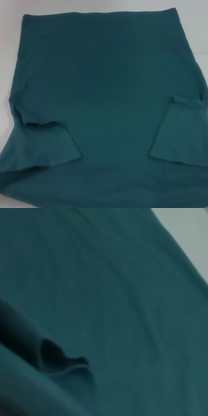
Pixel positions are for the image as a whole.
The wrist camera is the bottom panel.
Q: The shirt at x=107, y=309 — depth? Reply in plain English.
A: I'd estimate 49.4 centimetres.
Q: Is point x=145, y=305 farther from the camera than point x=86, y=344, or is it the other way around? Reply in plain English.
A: My answer is point x=145, y=305.
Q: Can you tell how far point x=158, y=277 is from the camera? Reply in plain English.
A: Its depth is about 65.3 centimetres.
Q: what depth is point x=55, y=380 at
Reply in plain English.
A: Estimated at 36.1 centimetres.
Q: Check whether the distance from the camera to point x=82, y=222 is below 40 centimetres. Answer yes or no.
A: No
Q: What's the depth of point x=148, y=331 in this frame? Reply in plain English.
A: Somewhere near 52.3 centimetres.
